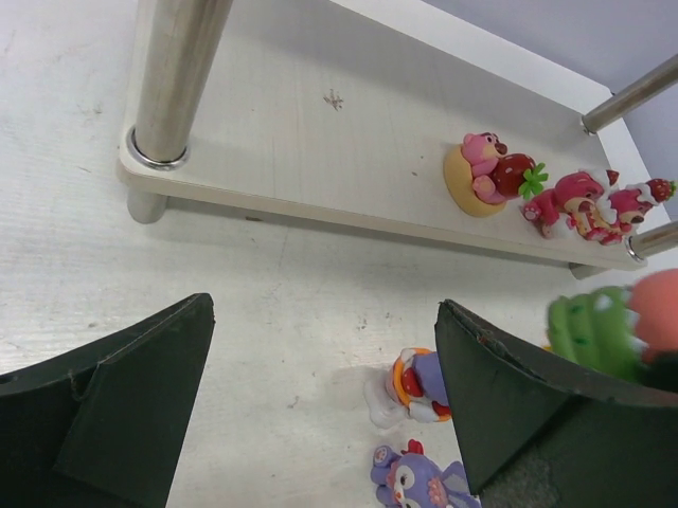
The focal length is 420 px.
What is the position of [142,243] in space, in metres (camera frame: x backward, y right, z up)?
(-0.262, -0.123, 0.009)

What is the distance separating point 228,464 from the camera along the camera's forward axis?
9.35 inches

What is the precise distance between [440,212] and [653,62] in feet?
2.370

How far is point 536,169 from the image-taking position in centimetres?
28.3

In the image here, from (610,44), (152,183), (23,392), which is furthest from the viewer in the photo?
(610,44)

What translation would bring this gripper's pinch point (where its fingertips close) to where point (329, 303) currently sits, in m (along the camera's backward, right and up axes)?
(-0.160, 0.000, -0.016)

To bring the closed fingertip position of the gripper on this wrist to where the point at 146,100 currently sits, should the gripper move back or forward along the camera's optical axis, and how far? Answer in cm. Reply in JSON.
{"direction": "forward", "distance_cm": 3.6}

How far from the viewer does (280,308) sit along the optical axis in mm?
289

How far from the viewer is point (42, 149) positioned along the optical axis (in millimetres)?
254

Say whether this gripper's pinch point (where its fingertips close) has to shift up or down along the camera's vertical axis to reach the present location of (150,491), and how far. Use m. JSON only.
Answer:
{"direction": "down", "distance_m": 0.041}

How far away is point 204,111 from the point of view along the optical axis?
9.51 inches

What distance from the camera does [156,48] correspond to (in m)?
0.161

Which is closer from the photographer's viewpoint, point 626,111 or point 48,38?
point 48,38

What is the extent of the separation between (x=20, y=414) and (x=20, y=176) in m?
0.241

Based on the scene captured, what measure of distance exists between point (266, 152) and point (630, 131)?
0.848 metres

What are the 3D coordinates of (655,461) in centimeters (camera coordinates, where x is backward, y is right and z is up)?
(-5.0, 3.9, -2.5)

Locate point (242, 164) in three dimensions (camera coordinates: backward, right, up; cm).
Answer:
(-23.9, -5.4, 5.4)

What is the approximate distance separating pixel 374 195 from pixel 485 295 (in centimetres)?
17.8

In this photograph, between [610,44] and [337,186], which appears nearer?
[337,186]

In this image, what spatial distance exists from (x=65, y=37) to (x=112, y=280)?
7.23 inches

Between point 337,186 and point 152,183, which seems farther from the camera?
point 337,186

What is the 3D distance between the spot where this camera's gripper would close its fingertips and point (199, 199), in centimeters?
11.8

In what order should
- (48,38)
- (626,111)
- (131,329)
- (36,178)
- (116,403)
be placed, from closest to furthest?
(116,403) → (131,329) → (36,178) → (48,38) → (626,111)

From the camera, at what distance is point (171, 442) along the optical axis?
0.376ft

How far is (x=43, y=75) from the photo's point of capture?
0.892 ft

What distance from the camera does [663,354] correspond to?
0.406 feet

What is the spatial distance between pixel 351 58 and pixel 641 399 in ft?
1.047
